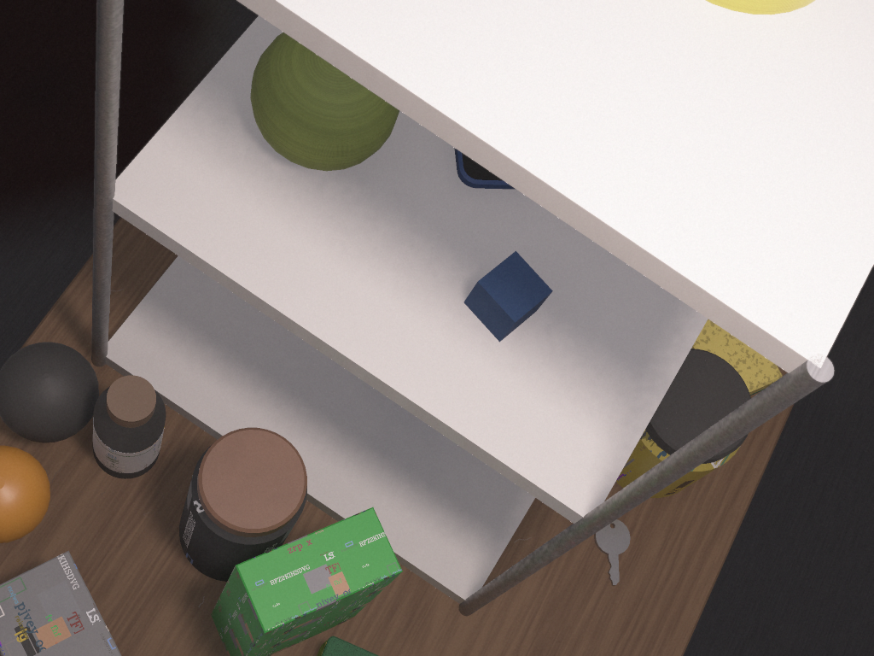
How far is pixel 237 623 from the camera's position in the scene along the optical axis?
81.9 cm

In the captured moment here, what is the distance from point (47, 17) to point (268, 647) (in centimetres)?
120.5

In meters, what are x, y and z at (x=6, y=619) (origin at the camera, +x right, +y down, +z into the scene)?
(-0.254, 0.172, 0.803)

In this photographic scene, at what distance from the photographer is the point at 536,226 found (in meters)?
0.772

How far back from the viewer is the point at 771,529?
1780 millimetres

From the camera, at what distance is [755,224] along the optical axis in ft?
1.670

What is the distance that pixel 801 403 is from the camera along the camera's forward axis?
1859 millimetres

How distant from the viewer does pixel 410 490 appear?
0.956 m

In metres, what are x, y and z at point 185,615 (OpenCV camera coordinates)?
(-0.167, 0.191, 0.904)

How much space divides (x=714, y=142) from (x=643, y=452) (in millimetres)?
457

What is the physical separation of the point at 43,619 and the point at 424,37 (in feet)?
1.551

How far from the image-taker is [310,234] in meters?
0.737

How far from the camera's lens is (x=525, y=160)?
49.5 cm

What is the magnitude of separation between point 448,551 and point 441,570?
0.014 meters

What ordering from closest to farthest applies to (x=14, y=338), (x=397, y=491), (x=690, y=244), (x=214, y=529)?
(x=690, y=244) < (x=214, y=529) < (x=397, y=491) < (x=14, y=338)

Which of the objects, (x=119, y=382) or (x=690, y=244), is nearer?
(x=690, y=244)

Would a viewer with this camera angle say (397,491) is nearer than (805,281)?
No
